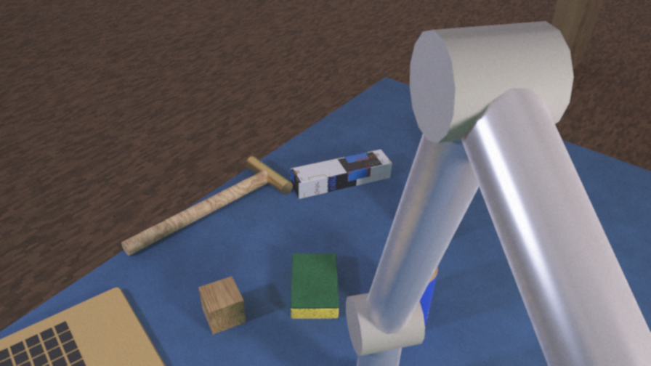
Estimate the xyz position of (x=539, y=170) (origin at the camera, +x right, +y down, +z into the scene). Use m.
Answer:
(0.103, -0.006, 0.263)

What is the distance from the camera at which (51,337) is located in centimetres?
74.7

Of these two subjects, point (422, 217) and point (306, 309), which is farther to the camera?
point (306, 309)

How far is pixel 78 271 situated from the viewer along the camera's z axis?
166.2cm

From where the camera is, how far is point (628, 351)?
23.2cm

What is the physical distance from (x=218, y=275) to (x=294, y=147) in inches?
14.75

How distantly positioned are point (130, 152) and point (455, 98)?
6.764 feet

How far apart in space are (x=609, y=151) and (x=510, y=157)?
7.380 ft

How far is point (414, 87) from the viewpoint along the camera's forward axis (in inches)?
12.75

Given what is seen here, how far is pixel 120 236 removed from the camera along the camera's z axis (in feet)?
5.864

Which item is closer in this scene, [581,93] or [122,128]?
[122,128]

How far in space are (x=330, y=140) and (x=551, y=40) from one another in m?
0.884

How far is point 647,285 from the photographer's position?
33.91 inches

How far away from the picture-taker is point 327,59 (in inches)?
112.28

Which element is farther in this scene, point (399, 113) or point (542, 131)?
point (399, 113)

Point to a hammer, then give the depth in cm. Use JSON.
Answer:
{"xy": [210, 205], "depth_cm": 95.7}

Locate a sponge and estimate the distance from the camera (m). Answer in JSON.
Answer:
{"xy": [314, 286], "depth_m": 0.807}

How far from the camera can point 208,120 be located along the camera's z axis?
7.745 feet

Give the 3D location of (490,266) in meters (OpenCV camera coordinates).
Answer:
(0.267, 0.135, 0.887)

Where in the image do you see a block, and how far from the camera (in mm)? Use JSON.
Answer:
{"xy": [222, 304], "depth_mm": 751}

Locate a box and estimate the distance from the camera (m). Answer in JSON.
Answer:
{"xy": [340, 173], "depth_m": 1.011}
